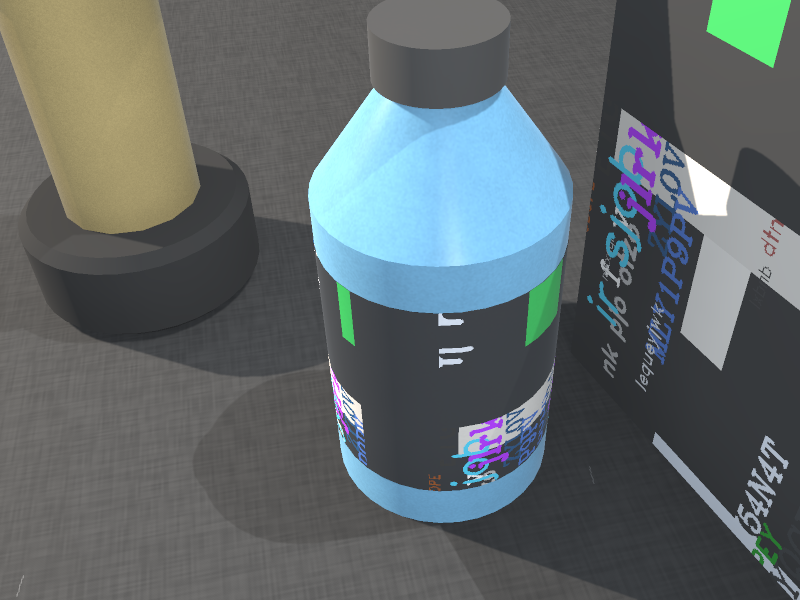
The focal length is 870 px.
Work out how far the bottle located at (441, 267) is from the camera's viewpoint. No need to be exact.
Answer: Around 184 millimeters
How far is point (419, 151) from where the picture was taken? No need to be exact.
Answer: Around 182 millimeters
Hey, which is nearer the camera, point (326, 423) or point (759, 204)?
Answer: Point (759, 204)
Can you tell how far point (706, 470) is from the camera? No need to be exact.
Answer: Around 242 millimeters
